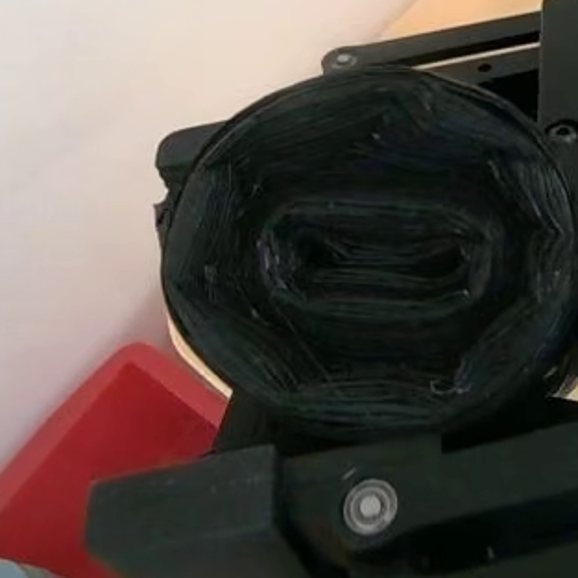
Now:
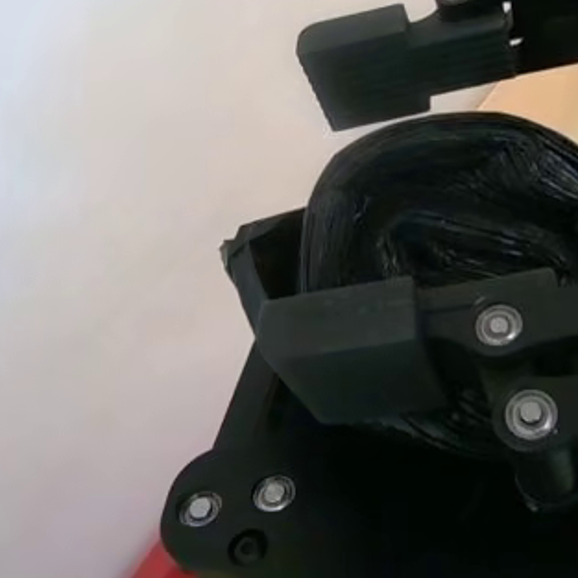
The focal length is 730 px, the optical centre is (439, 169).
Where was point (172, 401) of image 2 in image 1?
[68, 283]
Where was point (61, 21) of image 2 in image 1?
out of view
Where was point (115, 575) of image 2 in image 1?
[2, 448]
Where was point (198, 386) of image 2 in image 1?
[96, 271]
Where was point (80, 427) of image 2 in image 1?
out of view
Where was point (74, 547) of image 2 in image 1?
out of view
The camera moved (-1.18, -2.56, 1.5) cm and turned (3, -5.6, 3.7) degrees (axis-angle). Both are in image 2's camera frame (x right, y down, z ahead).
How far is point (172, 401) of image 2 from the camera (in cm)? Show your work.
Match in image 1: (68, 283)
Lens distortion: small
Without the rotation = (68, 283) rotated by (-3, 5.6, -3.7) degrees = (159, 338)
Disparity in y = 338 - 401 = -63 px
Pixels from centre = 338 - 169 = 169 px
Depth = (focal length · move down - pixels from centre · move ahead) / disparity = (730 · (-2.56) - 169 · 1.5) / (-63) = (-1868.8 - 253.5) / (-63) = -2122.3 / (-63) = 33.7 cm
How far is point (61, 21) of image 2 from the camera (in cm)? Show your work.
Match in image 1: out of view, so can't triangulate
Estimated depth ≈ 27.1 cm
